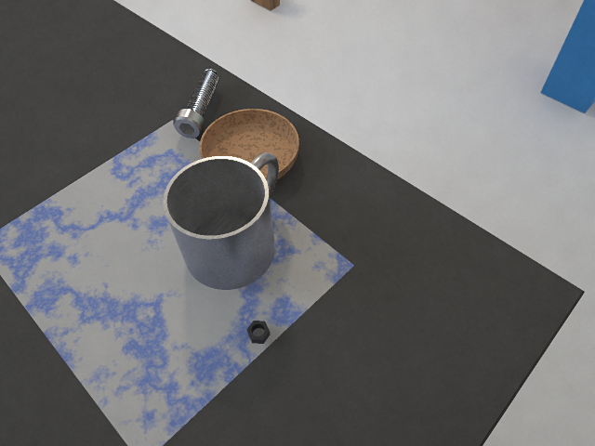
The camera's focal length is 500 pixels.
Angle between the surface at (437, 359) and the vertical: 90°
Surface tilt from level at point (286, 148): 0°
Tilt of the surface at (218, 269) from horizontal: 90°
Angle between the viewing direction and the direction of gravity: 35°
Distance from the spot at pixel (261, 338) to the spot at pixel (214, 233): 5 in
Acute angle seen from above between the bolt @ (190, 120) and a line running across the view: 78°
